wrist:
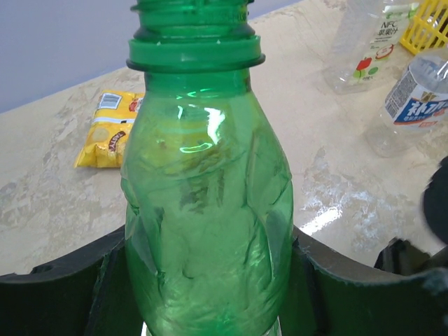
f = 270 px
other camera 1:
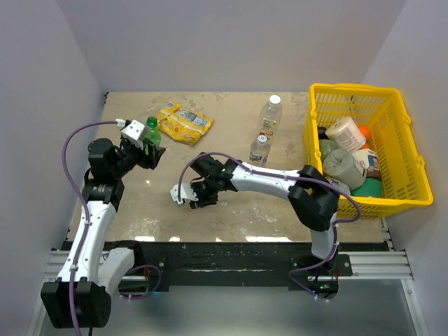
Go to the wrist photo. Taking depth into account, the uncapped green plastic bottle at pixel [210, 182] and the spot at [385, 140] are 430 mm apart.
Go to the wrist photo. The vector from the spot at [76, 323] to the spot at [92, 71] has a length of 574 mm.
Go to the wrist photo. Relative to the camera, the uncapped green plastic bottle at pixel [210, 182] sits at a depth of 74 mm.
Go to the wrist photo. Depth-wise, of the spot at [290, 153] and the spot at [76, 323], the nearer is the spot at [76, 323].
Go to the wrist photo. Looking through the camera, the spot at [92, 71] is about 534 mm away.
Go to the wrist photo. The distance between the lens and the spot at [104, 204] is 407 mm.
